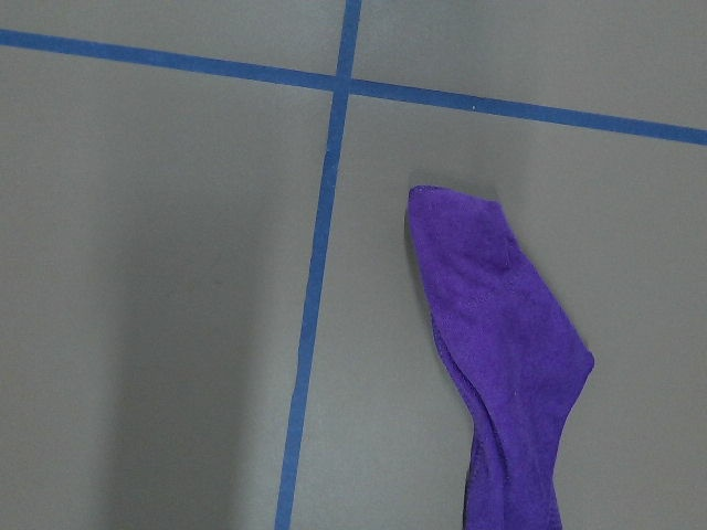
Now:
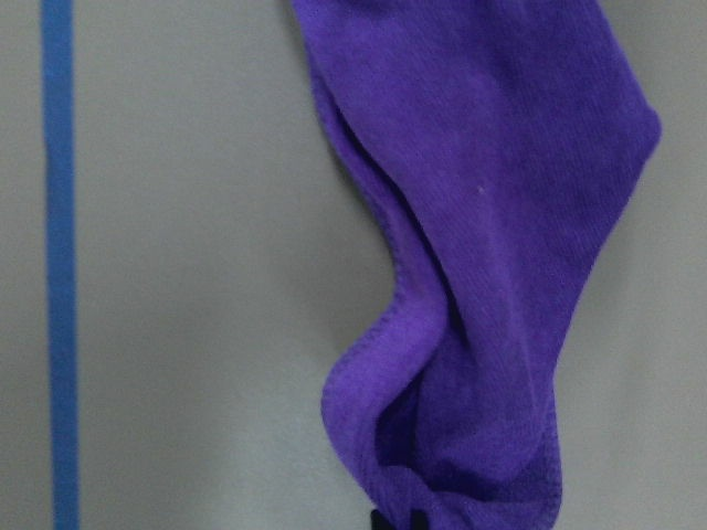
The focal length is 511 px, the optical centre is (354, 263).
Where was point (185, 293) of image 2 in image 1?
[358, 428]
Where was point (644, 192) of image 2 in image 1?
[590, 382]
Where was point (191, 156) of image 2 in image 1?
[367, 359]
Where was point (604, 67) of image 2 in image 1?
[567, 332]
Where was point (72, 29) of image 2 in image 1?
[316, 299]
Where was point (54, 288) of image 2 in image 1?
[290, 425]
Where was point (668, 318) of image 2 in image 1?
[606, 446]
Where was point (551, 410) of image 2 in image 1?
[548, 495]
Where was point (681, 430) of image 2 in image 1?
[617, 508]
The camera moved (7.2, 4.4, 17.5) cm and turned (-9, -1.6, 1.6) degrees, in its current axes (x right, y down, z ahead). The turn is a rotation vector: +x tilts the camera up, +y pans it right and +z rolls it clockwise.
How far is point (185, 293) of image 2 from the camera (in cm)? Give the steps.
Match in image 1: (358, 428)
Lens distortion: small
Without the rotation = (358, 428) rotated by (9, 1.6, -1.6) degrees = (375, 343)
Disparity in x = 375 − 185 = 190 px
Pixels from centre = 375 − 354 = 21 px
Depth = (focal length × move right − pixels from centre × move ahead) ÷ disparity = (511 × 7.2 − 21 × 17.5) ÷ 190 = (3679.2 − 367.5) ÷ 190 = 3311.7 ÷ 190 = 17.4 cm
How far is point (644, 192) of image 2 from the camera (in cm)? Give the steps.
Match in image 1: (590, 382)
Lens distortion: small
Without the rotation = (590, 382) rotated by (9, 1.6, -1.6) degrees = (604, 294)
Disparity in y = 294 − 192 = 102 px
Pixels from centre = 294 − 263 = 31 px
Depth = (focal length × move down − pixels from centre × move ahead) ÷ disparity = (511 × 4.4 − 31 × 17.5) ÷ 102 = (2248.4 − 542.5) ÷ 102 = 1705.9 ÷ 102 = 16.7 cm
